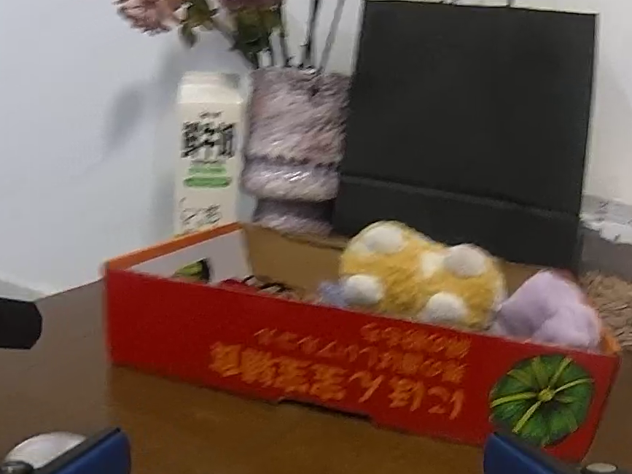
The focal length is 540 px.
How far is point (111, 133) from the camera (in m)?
0.823
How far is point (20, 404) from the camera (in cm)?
29.5
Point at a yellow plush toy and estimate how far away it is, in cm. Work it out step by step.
Position in the image: (394, 270)
Endpoints: (340, 258), (506, 291)
Size in pixels = √((506 − 340)² + (291 − 258)²) = 169 px
Real size ≈ 10.0 cm
Distance from the camera = focal length × real size / size in pixels = 540 × 10.0 / 169 = 32.0 cm
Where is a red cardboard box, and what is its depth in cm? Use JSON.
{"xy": [410, 376], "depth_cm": 29.9}
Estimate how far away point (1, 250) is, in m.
1.023
